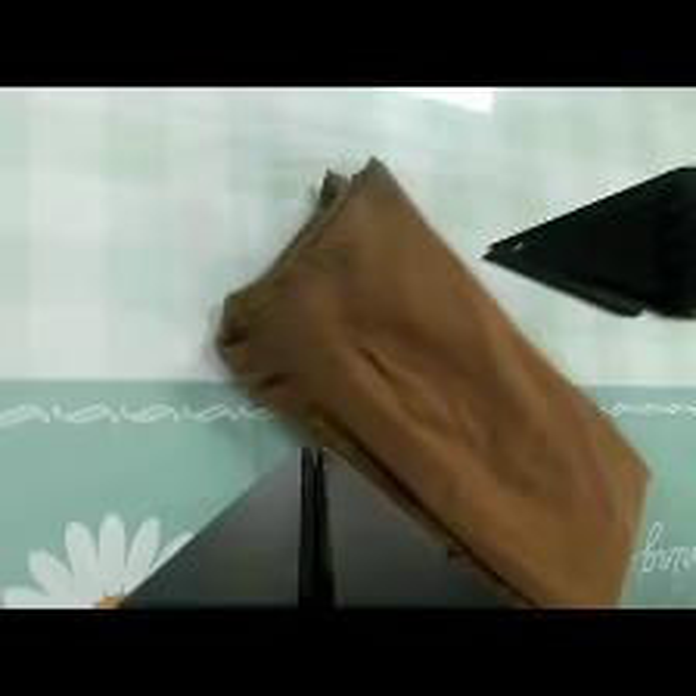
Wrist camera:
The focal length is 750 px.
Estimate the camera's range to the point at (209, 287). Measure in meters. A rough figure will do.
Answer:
Seen from the camera, the point at (209, 287) lies at a depth of 0.43 m.
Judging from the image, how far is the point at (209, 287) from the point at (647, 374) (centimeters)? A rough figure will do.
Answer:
Straight-line distance, the point at (209, 287) to the point at (647, 374): 38 cm.
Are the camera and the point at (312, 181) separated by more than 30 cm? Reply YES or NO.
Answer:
YES.
